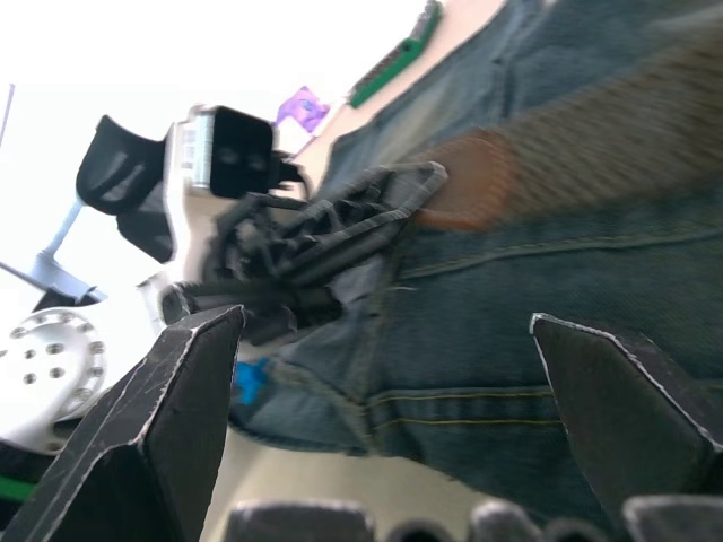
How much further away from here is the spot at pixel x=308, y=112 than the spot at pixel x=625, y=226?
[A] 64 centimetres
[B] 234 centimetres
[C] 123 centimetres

[A]

